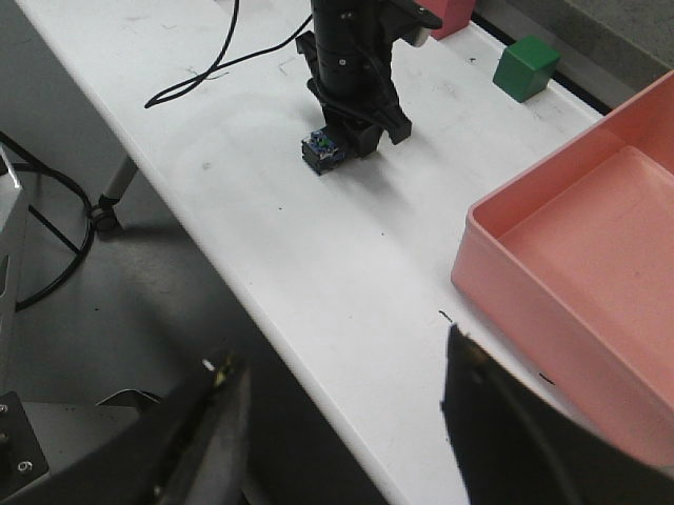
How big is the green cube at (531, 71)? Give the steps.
Physical size ≈ 6.4 cm
Endpoints: (503, 53), (547, 82)
Apparent size = √((547 − 503)² + (82 − 53)²) = 53 px
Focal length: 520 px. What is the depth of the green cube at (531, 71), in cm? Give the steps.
Distance = focal length × physical size / apparent size = 520 × 6.4 / 53 = 62.8 cm
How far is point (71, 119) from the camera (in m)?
1.52
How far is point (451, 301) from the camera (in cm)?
47.6
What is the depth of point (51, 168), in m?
1.37
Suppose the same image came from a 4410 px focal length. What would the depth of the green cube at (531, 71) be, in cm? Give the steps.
Distance = focal length × physical size / apparent size = 4410 × 6.4 / 53 = 532.5 cm
